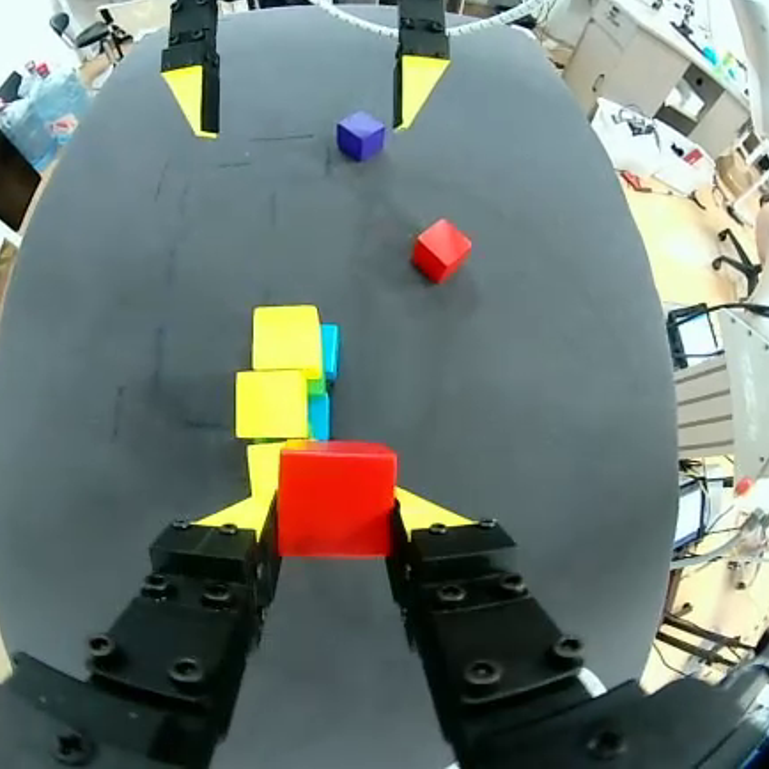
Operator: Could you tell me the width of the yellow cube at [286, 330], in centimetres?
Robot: 3.2
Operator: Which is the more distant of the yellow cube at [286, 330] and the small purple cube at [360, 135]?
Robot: small purple cube
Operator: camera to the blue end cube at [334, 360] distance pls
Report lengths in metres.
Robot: 0.234
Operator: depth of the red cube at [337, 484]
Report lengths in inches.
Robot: 3.7
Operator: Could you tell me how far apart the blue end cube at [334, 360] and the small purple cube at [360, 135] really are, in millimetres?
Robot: 197
